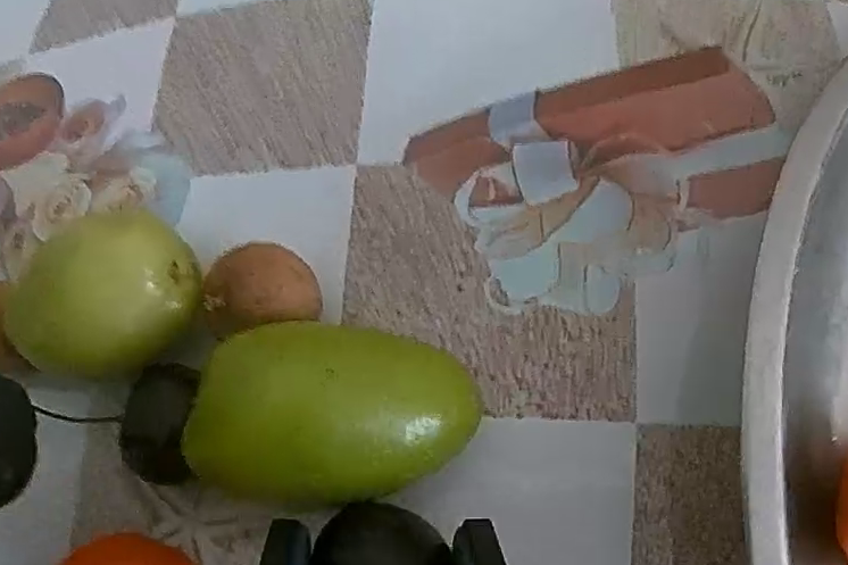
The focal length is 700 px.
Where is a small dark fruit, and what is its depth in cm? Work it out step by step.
Pixel: (160, 421)
Opposite edges: (153, 484), (161, 364)
Size in pixels = √((161 − 153)² + (484 − 364)²) = 120 px
Real size ≈ 2.7 cm
Distance = focal length × real size ÷ size in pixels = 700 × 2.7 ÷ 120 = 15.8 cm
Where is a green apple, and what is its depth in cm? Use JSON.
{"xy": [102, 308], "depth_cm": 14.1}
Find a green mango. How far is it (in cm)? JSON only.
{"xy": [331, 412], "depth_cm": 12.2}
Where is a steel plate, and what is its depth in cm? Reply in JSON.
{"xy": [831, 217], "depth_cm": 11.8}
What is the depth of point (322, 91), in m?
0.18
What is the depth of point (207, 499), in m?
0.16
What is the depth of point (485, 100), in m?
0.17
